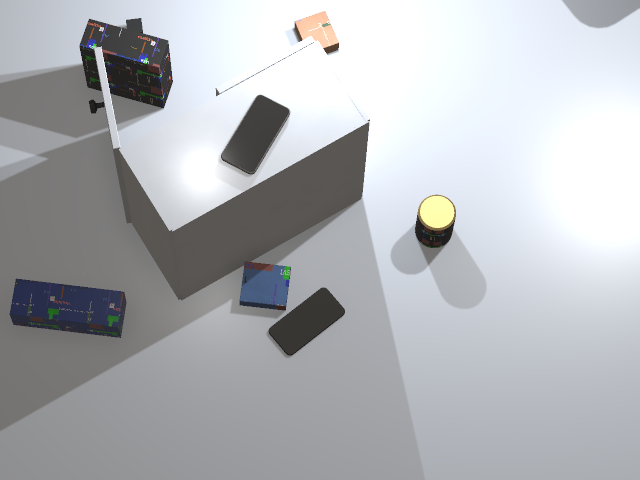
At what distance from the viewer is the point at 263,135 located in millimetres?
4079

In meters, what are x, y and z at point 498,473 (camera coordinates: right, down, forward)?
(0.339, 0.444, 4.291)

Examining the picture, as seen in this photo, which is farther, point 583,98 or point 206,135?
point 583,98

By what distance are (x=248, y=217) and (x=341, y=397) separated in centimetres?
41.3

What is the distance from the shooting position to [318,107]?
4.108 metres

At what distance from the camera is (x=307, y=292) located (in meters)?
4.406

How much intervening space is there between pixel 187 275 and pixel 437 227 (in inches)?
19.26

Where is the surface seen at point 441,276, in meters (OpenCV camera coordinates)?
(0.238, 0.072, 4.422)

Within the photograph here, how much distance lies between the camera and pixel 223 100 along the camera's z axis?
13.483 feet

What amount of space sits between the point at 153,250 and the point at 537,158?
2.599 ft

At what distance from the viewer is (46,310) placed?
431.3 cm

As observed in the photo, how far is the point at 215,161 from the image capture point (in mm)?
4069

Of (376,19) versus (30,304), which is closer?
(30,304)

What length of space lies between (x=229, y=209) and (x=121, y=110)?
537 mm

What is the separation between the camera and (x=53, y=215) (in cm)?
445.1

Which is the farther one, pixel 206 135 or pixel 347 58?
pixel 347 58

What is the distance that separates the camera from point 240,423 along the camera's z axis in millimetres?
4315
